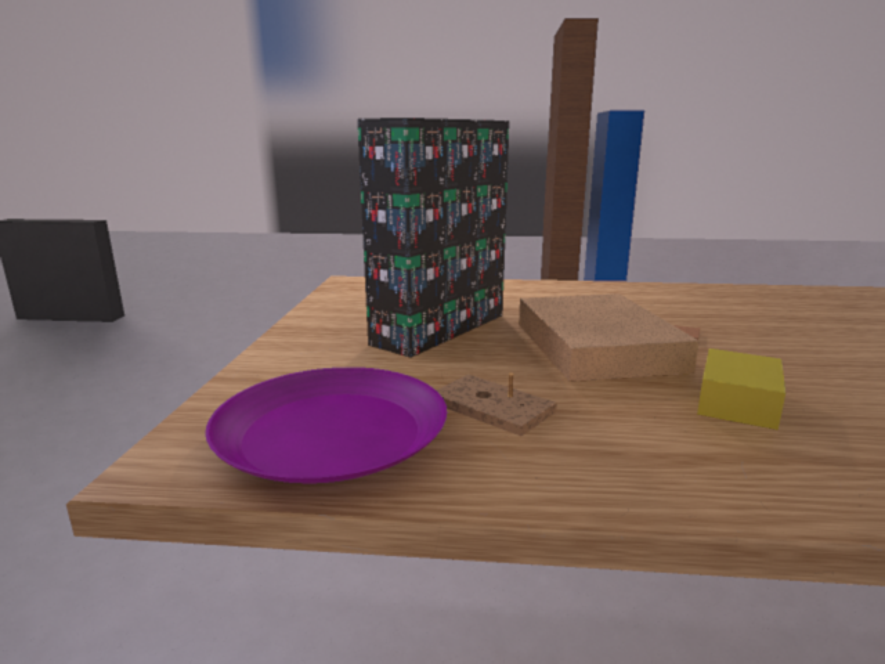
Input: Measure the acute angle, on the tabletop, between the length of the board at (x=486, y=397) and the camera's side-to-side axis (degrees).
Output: 40°
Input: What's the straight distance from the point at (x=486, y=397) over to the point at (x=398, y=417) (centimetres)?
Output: 8.8cm
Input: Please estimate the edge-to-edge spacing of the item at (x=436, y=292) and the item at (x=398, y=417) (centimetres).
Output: 8.6cm
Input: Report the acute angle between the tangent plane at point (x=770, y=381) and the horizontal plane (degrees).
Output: 0°
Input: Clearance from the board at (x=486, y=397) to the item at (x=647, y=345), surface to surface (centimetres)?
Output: 6.6cm
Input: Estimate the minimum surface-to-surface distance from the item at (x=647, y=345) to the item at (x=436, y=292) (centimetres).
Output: 3.7cm
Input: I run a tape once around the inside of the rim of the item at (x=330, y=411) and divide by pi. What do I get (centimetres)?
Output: 18.5cm
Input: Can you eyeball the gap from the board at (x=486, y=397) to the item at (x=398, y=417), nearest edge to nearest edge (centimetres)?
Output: 1.2cm
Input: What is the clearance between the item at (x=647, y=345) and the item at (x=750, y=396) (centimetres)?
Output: 1.7cm
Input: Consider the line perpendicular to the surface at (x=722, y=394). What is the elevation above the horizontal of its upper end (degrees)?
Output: 0°
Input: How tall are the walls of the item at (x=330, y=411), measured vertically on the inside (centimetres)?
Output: 1.8cm
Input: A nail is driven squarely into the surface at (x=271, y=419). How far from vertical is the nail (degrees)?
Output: 1°
